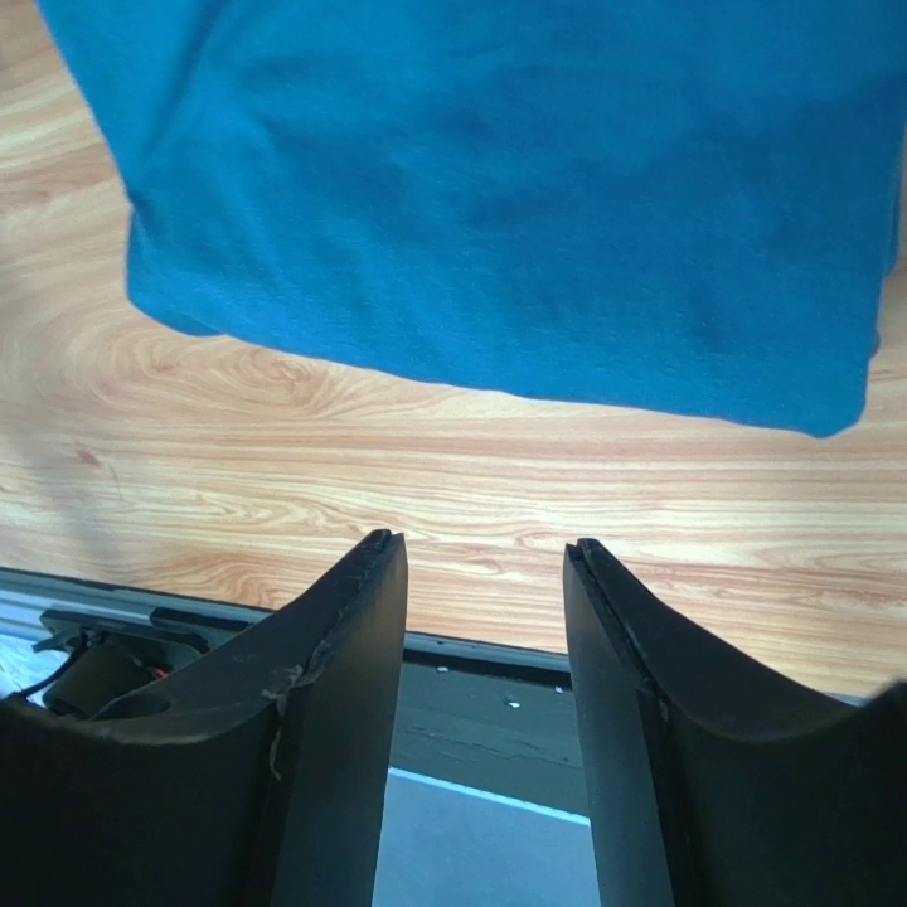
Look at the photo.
Straight-line range from the fingertips to the cloth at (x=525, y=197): 10.1 cm.
